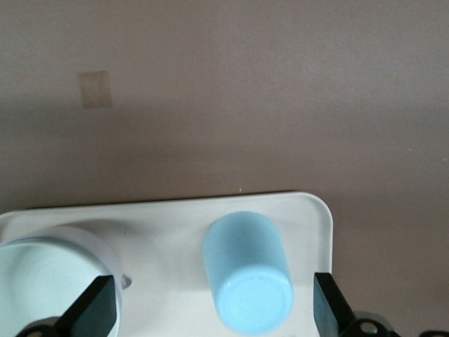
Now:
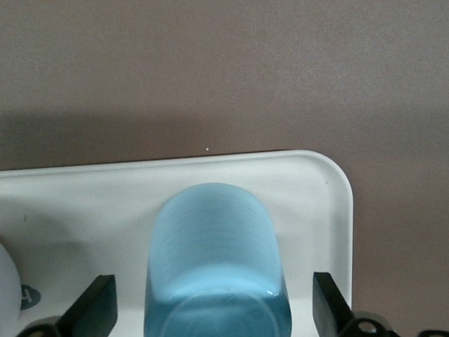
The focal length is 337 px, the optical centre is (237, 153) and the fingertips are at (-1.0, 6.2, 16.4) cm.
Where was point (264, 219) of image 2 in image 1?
[276, 236]
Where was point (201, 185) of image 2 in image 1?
[236, 213]
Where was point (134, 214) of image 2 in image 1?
[193, 230]
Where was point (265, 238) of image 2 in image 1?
[278, 248]
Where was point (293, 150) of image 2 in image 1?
[296, 191]
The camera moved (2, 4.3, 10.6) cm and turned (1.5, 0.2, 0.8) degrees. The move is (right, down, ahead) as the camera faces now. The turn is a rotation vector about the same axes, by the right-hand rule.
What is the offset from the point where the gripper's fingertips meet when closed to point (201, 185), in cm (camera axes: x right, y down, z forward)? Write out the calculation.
Same point in image 1: (236, 213)
Lens distortion: small
Corrected for the turn = (236, 213) rotated by (-1.5, -0.2, -0.8) degrees = (236, 222)
Shift in y = 222 - 185 = 37 px
Pixels from centre = 222 - 153 = 69 px
Depth = (focal length * move down - pixels from centre * move ahead) / shift = (337 * 4.3 - 69 * 10.6) / 37 = (1449.1 - 731.4) / 37 = 717.7 / 37 = 19.4 cm
Right of the camera = (x - centre x) * depth / focal length = (201 - 237) * 19.4 / 337 = -2.1 cm
Down from the camera = (y - centre y) * depth / focal length = (185 - 153) * 19.4 / 337 = 1.8 cm
From the fingertips = (right, down, depth) - fingertips = (-2.1, 1.8, 19.4) - (-1.0, 6.2, 16.4) = (-1.1, -4.4, 3.0) cm
Between the fingers? no
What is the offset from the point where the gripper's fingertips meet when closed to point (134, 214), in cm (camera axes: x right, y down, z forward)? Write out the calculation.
Same point in image 1: (193, 230)
Lens distortion: small
Corrected for the turn = (193, 230) rotated by (-1.5, -0.2, -0.8) degrees = (193, 240)
Shift in x = 193 - 134 = 59 px
Pixels from centre = 193 - 237 = -44 px
Depth = (focal length * move right - pixels from centre * move ahead) / shift = (337 * 2 - (-44) * 10.6) / 59 = (674 - (-466.4)) / 59 = 1140.4 / 59 = 19.3 cm
Right of the camera = (x - centre x) * depth / focal length = (134 - 237) * 19.3 / 337 = -5.9 cm
Down from the camera = (y - centre y) * depth / focal length = (214 - 153) * 19.3 / 337 = 3.5 cm
From the fingertips = (right, down, depth) - fingertips = (-5.9, 3.5, 19.3) - (-1.0, 6.2, 16.4) = (-4.9, -2.7, 2.9) cm
Between the fingers? no
